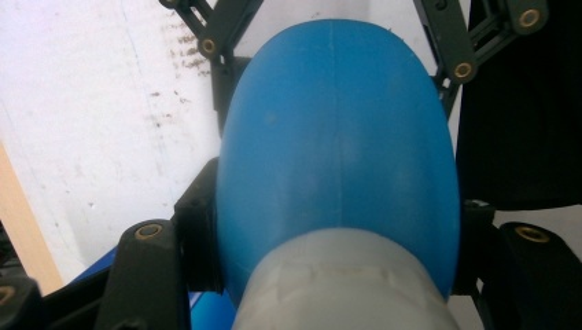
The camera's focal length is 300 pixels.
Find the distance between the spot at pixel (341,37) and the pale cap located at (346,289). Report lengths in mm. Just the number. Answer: 60
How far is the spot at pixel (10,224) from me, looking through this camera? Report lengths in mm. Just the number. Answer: 398
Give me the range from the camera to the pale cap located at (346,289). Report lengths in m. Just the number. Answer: 0.05
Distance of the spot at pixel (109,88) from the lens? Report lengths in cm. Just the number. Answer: 31
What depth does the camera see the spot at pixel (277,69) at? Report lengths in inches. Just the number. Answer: 3
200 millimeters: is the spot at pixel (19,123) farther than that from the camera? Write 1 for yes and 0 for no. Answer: 1
